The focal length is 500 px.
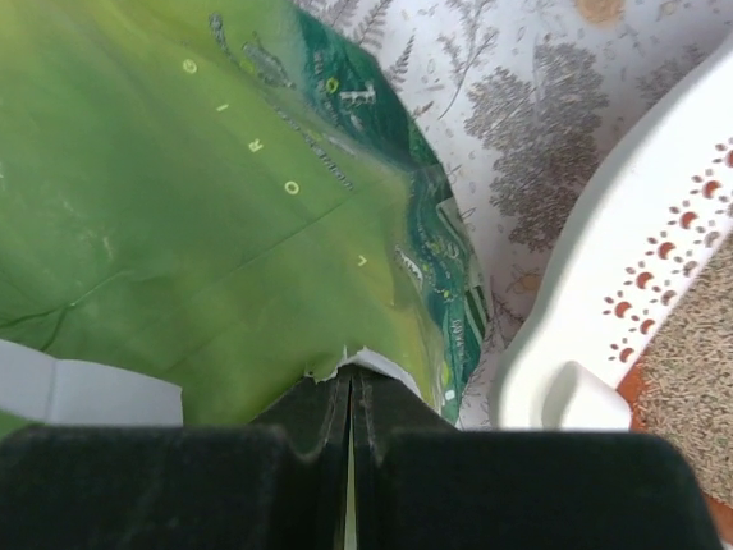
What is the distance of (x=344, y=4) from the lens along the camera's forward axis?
321 mm

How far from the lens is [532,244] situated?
0.334 meters

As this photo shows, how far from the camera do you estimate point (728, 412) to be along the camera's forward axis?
1.058 feet

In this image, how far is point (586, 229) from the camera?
224 millimetres

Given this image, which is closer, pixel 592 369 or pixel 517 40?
pixel 592 369

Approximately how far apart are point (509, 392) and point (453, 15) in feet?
0.772

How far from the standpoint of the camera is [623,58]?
0.317 metres

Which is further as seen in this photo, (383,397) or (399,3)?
(399,3)

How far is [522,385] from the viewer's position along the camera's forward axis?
232mm

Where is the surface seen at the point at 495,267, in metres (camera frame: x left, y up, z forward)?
(-0.086, 0.005, 0.337)

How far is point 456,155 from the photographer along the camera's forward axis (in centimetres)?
32.9

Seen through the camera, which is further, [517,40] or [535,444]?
[517,40]

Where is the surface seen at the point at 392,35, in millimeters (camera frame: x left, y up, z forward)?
(-16, 154, 322)

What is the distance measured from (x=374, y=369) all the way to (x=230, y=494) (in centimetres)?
7.7

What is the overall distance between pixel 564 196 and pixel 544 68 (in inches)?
3.24

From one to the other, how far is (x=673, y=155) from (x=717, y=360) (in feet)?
0.561

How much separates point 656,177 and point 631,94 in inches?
5.19

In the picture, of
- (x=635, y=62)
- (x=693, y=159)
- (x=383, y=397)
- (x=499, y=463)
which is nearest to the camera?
(x=499, y=463)

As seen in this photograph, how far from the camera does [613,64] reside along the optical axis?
0.318 meters

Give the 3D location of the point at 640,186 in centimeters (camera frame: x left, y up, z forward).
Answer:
(-11.9, 3.9, 21.9)

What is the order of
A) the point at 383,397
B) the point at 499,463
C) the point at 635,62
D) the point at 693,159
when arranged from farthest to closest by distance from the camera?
the point at 635,62 > the point at 693,159 > the point at 383,397 > the point at 499,463

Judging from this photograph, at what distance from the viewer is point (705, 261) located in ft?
0.754

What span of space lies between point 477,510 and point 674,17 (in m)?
0.380
